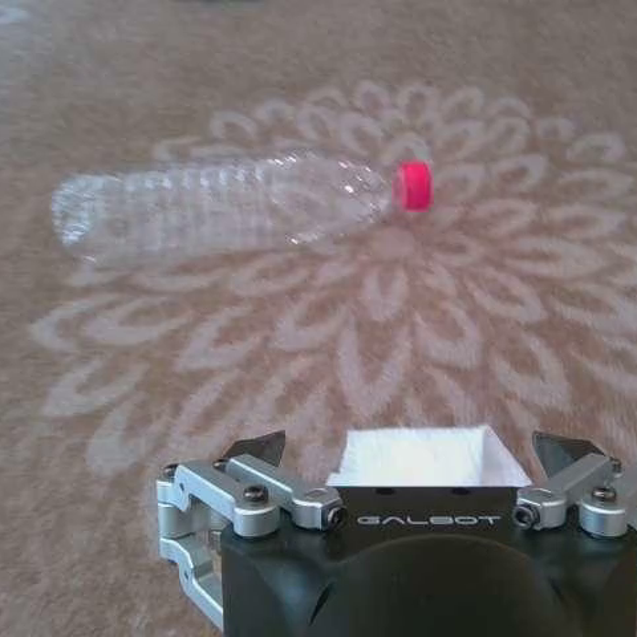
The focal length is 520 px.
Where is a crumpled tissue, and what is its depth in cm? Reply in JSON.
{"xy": [425, 454], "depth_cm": 25.1}
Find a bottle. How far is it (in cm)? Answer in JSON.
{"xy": [232, 201], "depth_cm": 35.8}
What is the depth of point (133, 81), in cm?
49.4
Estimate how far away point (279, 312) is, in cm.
31.6
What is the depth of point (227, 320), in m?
0.313
